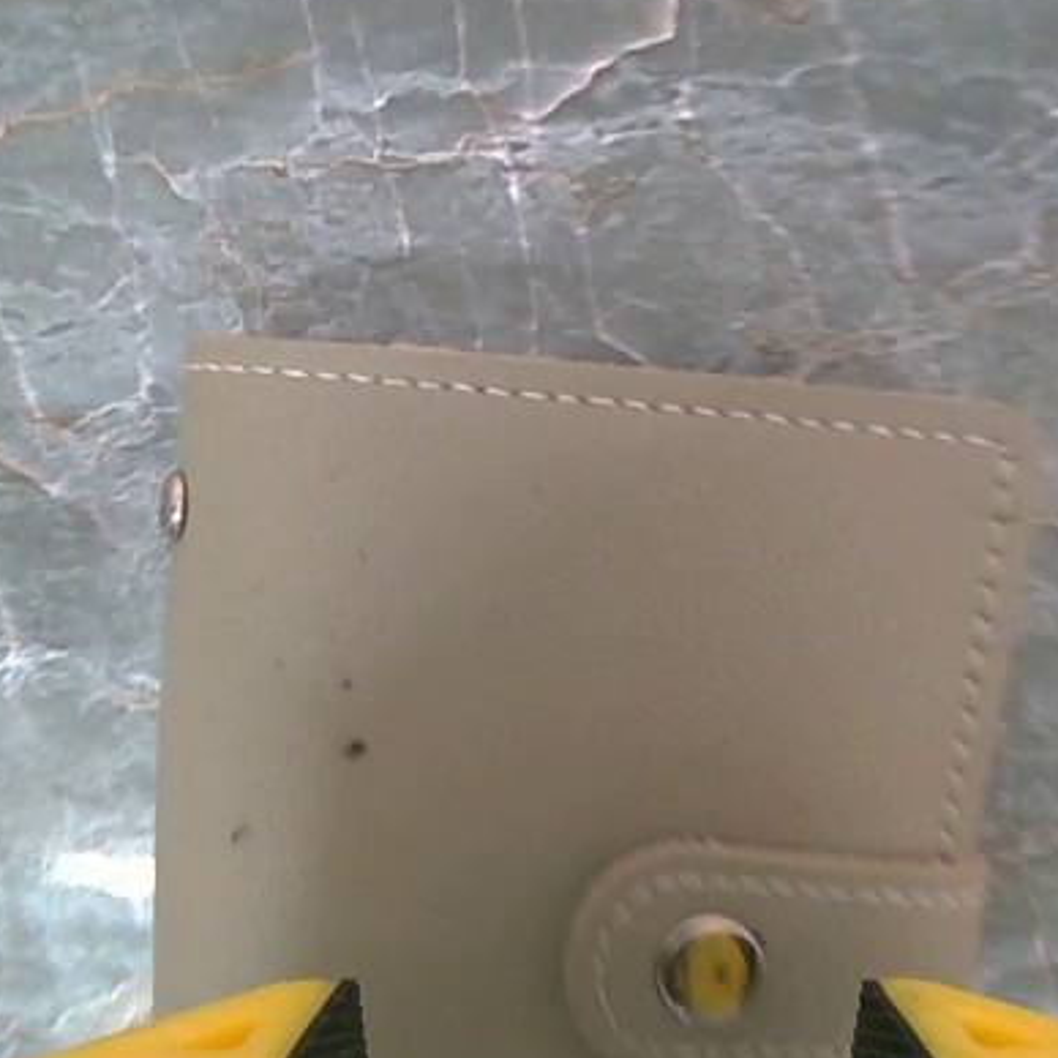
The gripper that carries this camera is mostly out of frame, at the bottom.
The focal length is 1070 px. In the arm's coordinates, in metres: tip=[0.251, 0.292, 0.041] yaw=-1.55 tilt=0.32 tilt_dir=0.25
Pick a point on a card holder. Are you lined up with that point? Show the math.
Card holder: at (538, 663)
Spot straight below the gripper: (611, 994)
Offset right in the image ≈ -0.006 m
Offset up in the image ≈ 0.031 m
Image right, in the arm's axes = (cos(yaw), sin(yaw)) = (cos(-1.55), sin(-1.55)) = (0.021, -1.000)
Image up, in the arm's axes = (-sin(yaw), cos(yaw)) = (1.000, 0.021)
Move = offset right × image right + offset up × image up = -0.006 × (0.021, -1.000) + 0.031 × (1.000, 0.021) = (0.031, 0.007) m
Target = tip + move = (0.251, 0.292) + (0.031, 0.007) = (0.282, 0.299) m
Distance to move = √(0.031² + 0.007²) = 0.032 m
Lined up (within 0.02 m)? 0.032 ≥ 0.02, so no
